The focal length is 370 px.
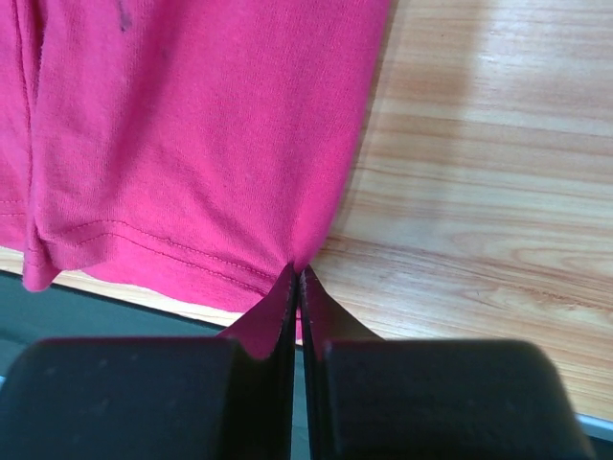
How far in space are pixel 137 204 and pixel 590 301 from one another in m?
0.168

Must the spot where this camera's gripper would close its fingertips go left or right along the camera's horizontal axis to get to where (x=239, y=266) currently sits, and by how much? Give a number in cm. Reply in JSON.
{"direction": "left", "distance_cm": 2.4}

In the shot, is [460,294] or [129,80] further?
[460,294]

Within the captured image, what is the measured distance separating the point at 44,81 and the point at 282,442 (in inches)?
5.06

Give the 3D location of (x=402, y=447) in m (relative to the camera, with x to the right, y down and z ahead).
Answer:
(0.008, 0.017, 0.029)

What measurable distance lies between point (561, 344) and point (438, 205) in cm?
7.6

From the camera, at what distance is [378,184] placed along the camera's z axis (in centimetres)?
12.2

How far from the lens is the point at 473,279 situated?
0.132 m

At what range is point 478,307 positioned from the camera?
0.139 metres

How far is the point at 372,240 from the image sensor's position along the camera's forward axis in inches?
5.30

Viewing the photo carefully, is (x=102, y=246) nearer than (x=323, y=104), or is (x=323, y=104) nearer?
(x=323, y=104)

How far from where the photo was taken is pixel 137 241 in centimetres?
15.6

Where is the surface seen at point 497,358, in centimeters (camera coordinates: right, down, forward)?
(1.8, 1.2, 3.3)

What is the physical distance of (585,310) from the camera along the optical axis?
12.7 centimetres

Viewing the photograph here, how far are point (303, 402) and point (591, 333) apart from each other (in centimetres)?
13.5

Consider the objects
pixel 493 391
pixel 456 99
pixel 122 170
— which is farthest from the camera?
pixel 122 170

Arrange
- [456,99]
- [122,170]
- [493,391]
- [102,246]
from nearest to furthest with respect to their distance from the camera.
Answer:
[493,391], [456,99], [122,170], [102,246]

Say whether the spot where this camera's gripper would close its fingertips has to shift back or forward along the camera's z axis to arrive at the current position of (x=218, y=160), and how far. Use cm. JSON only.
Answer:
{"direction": "back", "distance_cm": 2.3}

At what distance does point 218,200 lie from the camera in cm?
13.5

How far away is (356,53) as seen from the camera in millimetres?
99

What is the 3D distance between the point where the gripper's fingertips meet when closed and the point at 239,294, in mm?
28

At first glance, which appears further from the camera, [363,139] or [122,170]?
[122,170]

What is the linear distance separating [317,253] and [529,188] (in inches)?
2.93

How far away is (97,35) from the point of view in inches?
4.27

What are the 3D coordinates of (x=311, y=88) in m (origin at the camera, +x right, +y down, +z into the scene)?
(0.003, -0.040, 0.107)

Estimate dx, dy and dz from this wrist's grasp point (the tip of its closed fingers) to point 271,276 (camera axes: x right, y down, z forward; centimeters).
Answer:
(-1.1, -0.1, 0.1)

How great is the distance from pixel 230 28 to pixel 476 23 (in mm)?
65
